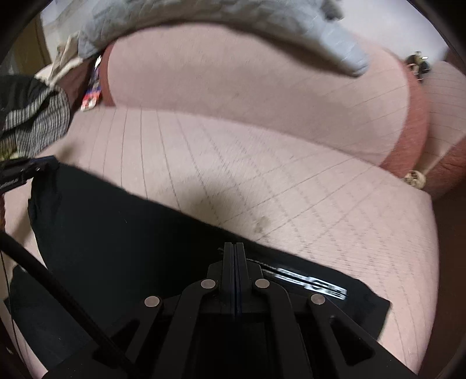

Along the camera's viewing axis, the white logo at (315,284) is 13.8 cm out.
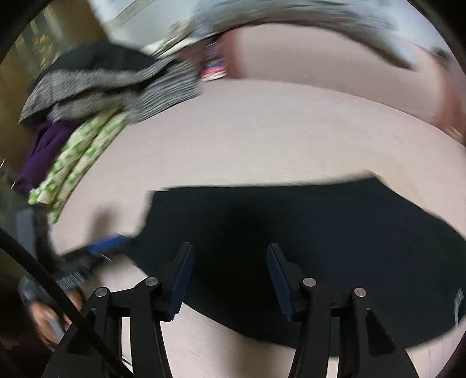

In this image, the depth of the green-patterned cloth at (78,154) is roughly 37.9 cm.
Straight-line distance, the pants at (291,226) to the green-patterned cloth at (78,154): 57.9 cm.
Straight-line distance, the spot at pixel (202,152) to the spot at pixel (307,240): 24.6 cm.
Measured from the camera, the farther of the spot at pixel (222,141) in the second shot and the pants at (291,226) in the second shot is the spot at pixel (222,141) in the second shot.
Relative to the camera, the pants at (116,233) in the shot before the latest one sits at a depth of 15.6 cm.
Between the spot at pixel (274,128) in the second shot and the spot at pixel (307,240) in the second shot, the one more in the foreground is the spot at pixel (307,240) in the second shot.
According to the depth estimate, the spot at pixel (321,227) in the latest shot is 20.2 cm from the camera.
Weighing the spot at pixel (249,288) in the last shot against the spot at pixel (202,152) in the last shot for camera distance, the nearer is the spot at pixel (249,288) in the last shot.
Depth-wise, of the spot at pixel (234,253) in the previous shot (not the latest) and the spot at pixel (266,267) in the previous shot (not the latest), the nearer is the spot at pixel (234,253) in the previous shot (not the latest).
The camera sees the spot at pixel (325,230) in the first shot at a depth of 18.2 cm.
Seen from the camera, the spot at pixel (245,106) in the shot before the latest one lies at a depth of 27.1 cm.
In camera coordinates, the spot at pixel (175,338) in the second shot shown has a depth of 17.4 cm.
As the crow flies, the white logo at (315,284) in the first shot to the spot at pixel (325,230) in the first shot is 6.9 cm.
